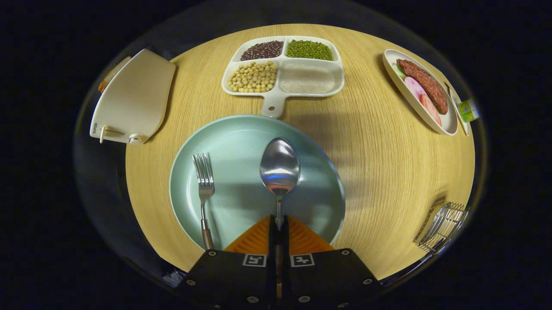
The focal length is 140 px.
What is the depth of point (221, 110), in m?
0.176
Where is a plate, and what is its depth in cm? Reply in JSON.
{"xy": [233, 138], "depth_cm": 15.6}
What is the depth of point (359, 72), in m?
0.146
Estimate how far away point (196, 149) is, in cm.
15.6
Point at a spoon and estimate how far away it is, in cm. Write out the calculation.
Pixel: (278, 169)
Opposite edges: (266, 187), (298, 177)
Span in pixels = sqrt((298 - 266)**2 + (187 - 177)**2) = 34 px
True span ~ 3.5 cm
Distance = focal length * true span / span in pixels = 140 * 3.5 / 34 = 14.4 cm
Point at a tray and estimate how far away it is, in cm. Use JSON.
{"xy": [290, 65], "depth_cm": 14.7}
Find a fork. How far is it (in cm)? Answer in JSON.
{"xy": [202, 162], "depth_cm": 16.0}
